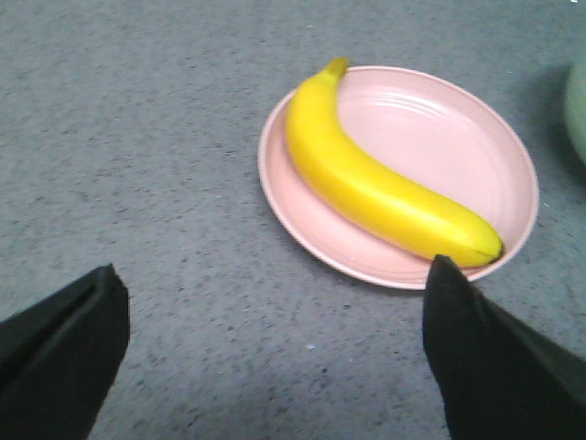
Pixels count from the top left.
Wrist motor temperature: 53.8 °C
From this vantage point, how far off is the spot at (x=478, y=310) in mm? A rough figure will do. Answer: Approx. 90 mm
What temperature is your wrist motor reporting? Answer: 53.8 °C
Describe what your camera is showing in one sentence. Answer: A yellow banana lies on a pink plate on a speckled gray surface, with part of a green object at the right edge and two dark gripper fingers at the bottom.
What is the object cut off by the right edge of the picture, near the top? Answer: A green, rounded object, possibly a bowl
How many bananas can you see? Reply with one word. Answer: One
